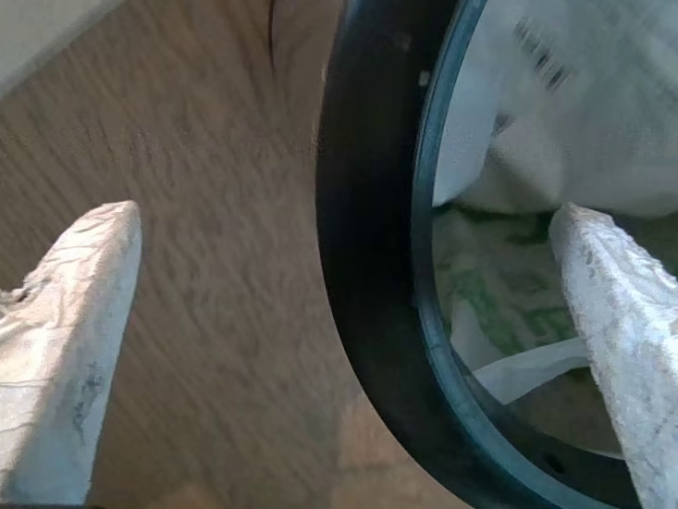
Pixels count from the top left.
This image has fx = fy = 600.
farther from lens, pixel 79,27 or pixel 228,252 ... Pixel 228,252.
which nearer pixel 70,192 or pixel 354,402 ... Pixel 70,192.
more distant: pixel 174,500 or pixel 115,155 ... Pixel 174,500.
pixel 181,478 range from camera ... 0.571 meters.
